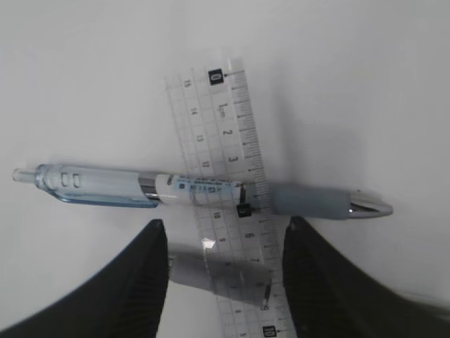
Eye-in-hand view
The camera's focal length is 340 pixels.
(1) Relative to the gripper, is the blue pen at pixel (x=98, y=184) positioned on the left or the right in this image?
Solution: left
(2) To bring the blue pen at pixel (x=98, y=184) to the grey pen at pixel (x=309, y=201), is the motion to the right or to the left in the image?
Solution: right
